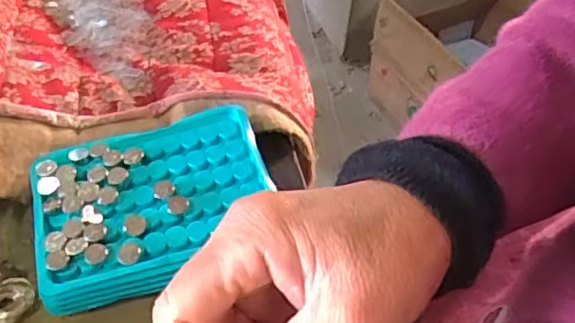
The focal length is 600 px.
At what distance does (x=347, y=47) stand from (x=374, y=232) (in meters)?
1.303

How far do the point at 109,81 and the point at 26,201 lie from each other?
105 mm

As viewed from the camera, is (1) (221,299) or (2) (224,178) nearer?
(1) (221,299)

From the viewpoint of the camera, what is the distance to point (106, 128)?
0.375 m

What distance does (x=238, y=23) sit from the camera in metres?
0.463

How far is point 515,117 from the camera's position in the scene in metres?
0.269

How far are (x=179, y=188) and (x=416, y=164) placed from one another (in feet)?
0.462

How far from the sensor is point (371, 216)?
0.227 metres

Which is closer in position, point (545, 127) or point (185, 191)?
point (545, 127)

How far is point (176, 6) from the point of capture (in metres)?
0.472

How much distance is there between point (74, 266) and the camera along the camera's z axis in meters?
0.297

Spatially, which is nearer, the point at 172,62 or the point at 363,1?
the point at 172,62

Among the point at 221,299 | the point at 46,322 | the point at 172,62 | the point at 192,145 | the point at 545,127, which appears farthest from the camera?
the point at 172,62

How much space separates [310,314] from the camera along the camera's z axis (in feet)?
0.723

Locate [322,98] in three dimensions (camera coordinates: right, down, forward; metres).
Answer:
(0.081, -0.151, 1.442)

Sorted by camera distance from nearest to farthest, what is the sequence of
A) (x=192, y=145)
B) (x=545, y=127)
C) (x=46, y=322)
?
(x=545, y=127) < (x=46, y=322) < (x=192, y=145)

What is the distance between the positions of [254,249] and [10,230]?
196 millimetres

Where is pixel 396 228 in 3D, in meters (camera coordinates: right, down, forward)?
(0.039, 0.024, 0.226)

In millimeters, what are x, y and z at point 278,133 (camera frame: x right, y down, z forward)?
(-6, -19, 385)

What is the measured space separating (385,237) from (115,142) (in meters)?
0.189

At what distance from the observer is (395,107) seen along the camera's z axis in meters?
1.325

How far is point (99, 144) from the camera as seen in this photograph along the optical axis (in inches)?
13.56
